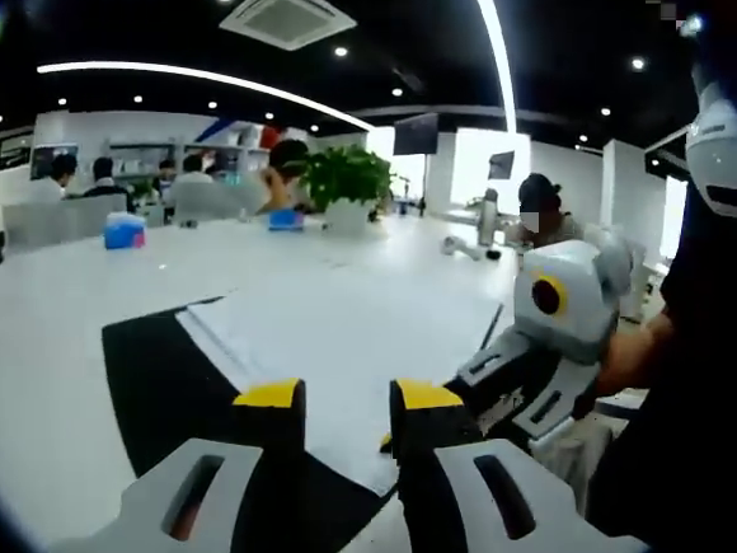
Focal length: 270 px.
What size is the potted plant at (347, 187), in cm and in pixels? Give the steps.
Actual span: about 25.7 cm
Edge pixels: (306, 162), (374, 205)
Apparent span = sqrt((374 - 306)^2 + (205 - 162)^2) = 80 px
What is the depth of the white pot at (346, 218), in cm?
89.8
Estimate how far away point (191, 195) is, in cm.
219.4
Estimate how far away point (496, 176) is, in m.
2.553
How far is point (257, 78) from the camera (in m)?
3.572
